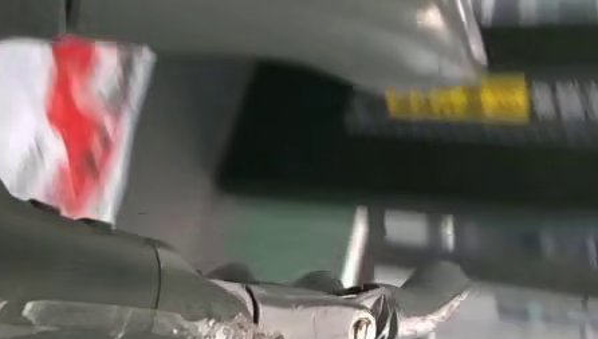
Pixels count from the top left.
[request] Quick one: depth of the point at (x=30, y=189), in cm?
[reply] 30.1 cm
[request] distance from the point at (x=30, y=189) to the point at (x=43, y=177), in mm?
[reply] 10 mm
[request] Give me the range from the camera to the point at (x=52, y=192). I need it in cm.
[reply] 31.4 cm
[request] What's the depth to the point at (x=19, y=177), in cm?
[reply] 29.5 cm
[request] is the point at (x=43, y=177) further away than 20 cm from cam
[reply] yes
